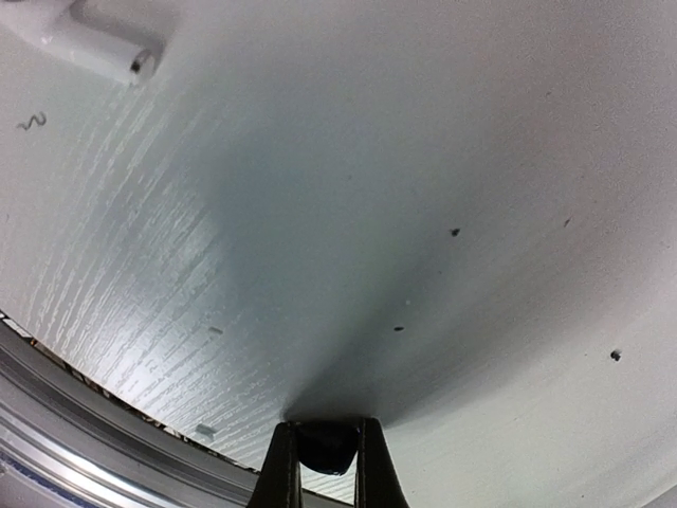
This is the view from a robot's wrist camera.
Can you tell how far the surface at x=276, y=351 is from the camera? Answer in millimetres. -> Its depth is about 78 millimetres.
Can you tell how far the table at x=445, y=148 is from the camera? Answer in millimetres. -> Its depth is about 56 millimetres.
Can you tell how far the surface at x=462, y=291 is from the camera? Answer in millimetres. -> Its depth is about 71 millimetres.
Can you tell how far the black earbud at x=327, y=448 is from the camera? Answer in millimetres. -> Its depth is about 80 millimetres.
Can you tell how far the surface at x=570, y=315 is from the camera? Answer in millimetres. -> Its depth is about 77 millimetres.
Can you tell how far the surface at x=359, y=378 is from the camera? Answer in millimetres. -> Its depth is about 84 millimetres.
